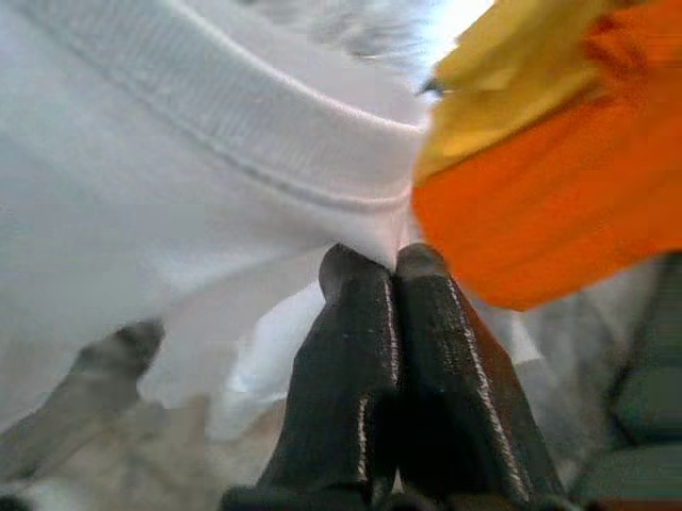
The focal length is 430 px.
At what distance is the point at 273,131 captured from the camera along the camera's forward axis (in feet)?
0.219

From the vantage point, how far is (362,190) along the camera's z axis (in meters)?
0.073

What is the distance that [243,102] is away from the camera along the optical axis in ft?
0.212

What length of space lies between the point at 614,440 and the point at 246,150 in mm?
1070

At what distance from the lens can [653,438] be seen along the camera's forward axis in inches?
32.54

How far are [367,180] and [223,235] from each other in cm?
3.0

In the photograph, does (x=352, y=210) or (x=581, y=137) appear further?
(x=581, y=137)

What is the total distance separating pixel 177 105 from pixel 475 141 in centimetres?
63.0

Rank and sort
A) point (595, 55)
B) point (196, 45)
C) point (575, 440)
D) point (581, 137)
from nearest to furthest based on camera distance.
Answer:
point (196, 45), point (595, 55), point (581, 137), point (575, 440)

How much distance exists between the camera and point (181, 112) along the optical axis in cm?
6.5

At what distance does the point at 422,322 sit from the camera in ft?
0.205

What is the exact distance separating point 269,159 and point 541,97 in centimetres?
58.8

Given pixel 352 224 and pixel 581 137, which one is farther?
pixel 581 137

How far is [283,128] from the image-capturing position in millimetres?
67

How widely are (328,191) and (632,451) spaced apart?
1017 millimetres

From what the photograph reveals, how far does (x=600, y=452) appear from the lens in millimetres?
872

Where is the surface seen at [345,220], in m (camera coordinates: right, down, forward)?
(0.001, -0.005, 0.073)

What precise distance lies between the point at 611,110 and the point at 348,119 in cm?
55.9

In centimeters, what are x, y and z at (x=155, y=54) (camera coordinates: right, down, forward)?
(-2.7, -2.8, 6.2)

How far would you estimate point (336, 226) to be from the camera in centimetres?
7.3

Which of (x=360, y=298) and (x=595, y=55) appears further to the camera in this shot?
(x=595, y=55)

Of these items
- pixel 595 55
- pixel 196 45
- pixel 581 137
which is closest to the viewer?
pixel 196 45

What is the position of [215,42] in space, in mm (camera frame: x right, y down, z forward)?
(-18, -30, 61)
